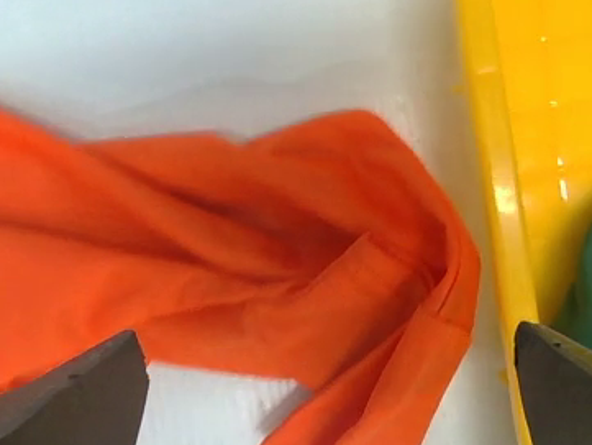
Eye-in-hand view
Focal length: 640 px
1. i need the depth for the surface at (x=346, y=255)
Approximately 24.8 centimeters.
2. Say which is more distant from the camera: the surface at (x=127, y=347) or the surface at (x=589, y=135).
That's the surface at (x=589, y=135).
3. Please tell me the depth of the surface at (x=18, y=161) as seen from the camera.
That's 27.5 centimeters.
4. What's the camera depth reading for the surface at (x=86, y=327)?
Around 26.8 centimeters.
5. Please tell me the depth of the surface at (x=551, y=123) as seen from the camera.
27.5 centimeters or so.
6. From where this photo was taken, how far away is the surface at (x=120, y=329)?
26.9 centimeters, roughly.
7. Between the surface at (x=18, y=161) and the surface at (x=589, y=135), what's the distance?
Somewhere around 24.3 centimeters.
